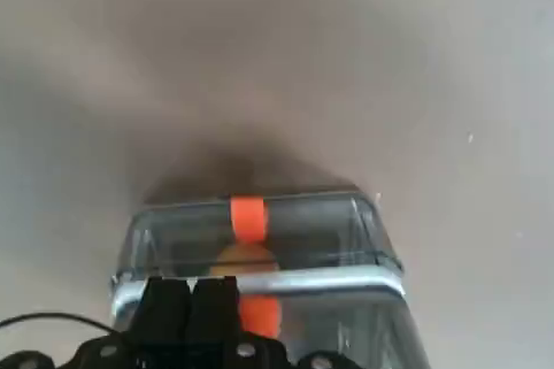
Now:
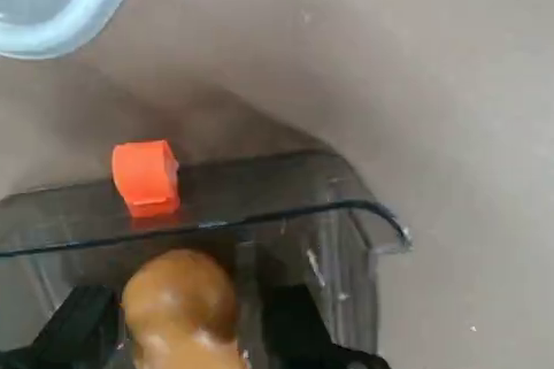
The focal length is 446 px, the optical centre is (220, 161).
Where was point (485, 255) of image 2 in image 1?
[495, 68]
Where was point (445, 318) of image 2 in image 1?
[451, 129]
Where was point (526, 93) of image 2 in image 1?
out of view
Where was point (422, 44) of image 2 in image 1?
out of view
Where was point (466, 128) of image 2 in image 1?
out of view
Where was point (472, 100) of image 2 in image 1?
out of view
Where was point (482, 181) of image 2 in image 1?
out of view
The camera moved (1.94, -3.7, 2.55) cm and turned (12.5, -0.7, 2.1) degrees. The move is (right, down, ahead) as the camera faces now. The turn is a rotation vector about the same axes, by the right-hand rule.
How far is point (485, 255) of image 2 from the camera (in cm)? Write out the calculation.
Match in image 1: (495, 68)
Lens distortion: small
With the camera's turn undone = (495, 68) rotated by (-12.5, 0.7, -2.1) degrees = (494, 156)
Shift in y = 156 − 255 = -99 px
Pixels from centre = 156 − 161 = -5 px
Depth = (focal length × move down − pixels from centre × move ahead) / shift = (446 × (-3.7) − (-5) × 2.55) / (-99) = (-1650.2 − (-12.75)) / (-99) = -1637.45 / (-99) = 16.5 cm
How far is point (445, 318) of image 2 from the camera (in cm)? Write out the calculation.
Match in image 1: (451, 129)
Lens distortion: small
With the camera's turn undone = (451, 129) rotated by (-12.5, 0.7, -2.1) degrees = (460, 218)
Shift in y = 218 − 318 = -100 px
Pixels from centre = 218 − 161 = 57 px
Depth = (focal length × move down − pixels from centre × move ahead) / shift = (446 × (-3.7) − 57 × 2.55) / (-100) = (-1650.2 − 145.35) / (-100) = -1795.55 / (-100) = 18.0 cm
